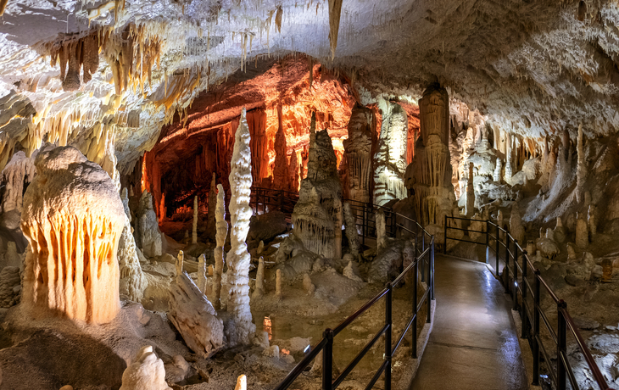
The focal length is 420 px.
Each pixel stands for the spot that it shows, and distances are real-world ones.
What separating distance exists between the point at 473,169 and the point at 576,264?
324 inches

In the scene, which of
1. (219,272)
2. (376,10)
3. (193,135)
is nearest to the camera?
(219,272)

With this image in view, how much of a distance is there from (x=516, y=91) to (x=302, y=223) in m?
7.12

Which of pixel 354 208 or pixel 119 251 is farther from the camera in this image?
pixel 354 208

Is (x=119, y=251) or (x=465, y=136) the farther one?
(x=465, y=136)

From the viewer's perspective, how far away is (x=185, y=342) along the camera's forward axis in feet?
18.2

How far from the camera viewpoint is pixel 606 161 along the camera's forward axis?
33.9 feet

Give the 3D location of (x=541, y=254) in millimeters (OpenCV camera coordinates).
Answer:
(5194, 1339, 9367)

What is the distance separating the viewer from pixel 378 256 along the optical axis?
10.5 metres

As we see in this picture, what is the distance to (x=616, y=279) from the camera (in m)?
7.42

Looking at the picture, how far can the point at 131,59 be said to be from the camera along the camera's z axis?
7484mm

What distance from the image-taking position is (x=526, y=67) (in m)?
10.3

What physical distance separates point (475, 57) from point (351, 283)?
6.81 metres

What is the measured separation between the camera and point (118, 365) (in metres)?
4.39

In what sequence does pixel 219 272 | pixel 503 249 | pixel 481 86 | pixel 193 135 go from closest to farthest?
pixel 219 272, pixel 503 249, pixel 481 86, pixel 193 135

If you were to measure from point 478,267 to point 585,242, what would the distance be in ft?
9.64

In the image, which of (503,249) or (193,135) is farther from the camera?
(193,135)

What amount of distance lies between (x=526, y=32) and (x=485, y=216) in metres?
5.23

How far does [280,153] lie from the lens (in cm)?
2041

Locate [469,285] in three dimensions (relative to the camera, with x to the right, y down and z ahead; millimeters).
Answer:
(2580, 1458, 6750)

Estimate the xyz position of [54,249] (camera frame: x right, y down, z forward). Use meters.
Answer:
(-2.70, 0.58, 4.43)

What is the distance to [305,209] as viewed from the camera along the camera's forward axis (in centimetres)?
1080

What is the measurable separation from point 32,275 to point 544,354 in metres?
5.02
